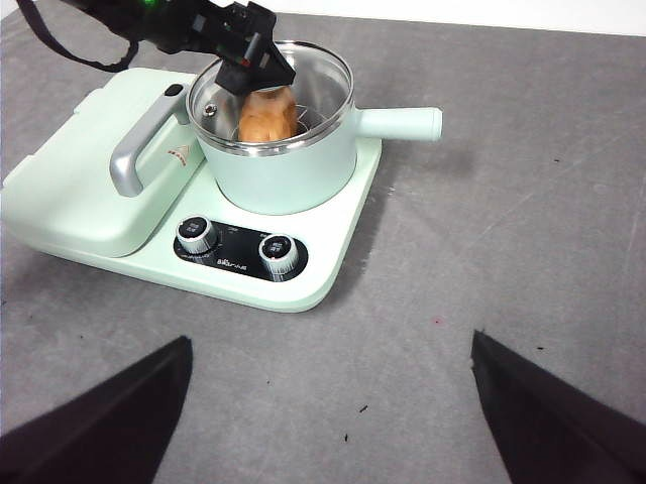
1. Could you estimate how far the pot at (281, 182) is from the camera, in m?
0.413 meters.
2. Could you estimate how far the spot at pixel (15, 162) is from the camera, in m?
0.621 meters.
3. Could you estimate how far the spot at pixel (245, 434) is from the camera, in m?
0.382 meters.
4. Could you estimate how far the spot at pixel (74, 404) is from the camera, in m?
0.086 meters.
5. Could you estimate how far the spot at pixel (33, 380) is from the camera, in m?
0.427 meters.
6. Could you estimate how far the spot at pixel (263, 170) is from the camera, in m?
0.400 meters.
